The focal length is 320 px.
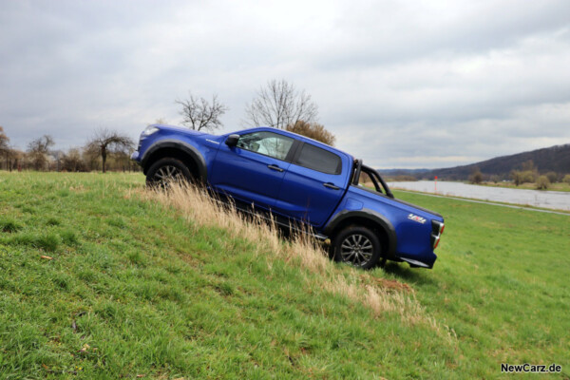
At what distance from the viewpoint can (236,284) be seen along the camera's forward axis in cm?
380

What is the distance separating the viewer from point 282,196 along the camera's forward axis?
19.0 ft

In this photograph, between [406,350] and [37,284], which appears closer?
[37,284]

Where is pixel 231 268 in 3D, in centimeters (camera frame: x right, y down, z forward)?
(-70, 102, 417)

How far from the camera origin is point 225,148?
6.02 m

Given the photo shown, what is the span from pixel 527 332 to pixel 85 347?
5.94 meters

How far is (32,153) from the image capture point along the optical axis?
58.7 metres

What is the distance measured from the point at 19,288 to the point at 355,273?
169 inches

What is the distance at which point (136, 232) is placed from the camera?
436 cm

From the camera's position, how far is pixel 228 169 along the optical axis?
5.95m

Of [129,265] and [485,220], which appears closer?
[129,265]

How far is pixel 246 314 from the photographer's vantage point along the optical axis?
3.25 meters

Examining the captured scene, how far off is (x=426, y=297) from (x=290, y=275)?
2487 millimetres

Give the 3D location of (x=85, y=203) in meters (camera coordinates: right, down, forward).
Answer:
(-3.06, 0.21, 4.93)

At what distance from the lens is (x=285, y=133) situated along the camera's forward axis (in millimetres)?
6113

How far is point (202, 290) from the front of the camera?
340 cm

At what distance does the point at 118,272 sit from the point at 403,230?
4.43 m

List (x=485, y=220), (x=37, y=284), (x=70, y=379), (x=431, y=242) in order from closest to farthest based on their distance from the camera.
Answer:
(x=70, y=379) < (x=37, y=284) < (x=431, y=242) < (x=485, y=220)

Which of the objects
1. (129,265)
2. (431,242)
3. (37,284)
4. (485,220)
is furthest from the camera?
(485,220)

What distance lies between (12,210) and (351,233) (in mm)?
4898

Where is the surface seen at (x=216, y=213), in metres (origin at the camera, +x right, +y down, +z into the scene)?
(-1.20, 0.41, 5.60)

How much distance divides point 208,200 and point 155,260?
2.21m
